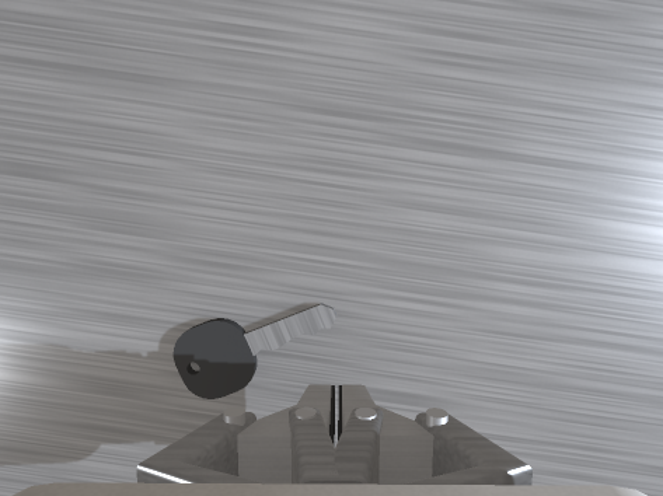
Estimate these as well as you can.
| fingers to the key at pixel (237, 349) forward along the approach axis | 0.019 m. |
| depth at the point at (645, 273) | 0.131 m. |
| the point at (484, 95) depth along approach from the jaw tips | 0.022 m. |
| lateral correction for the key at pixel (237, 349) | Left: 0.030 m. |
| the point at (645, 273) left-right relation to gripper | Right. |
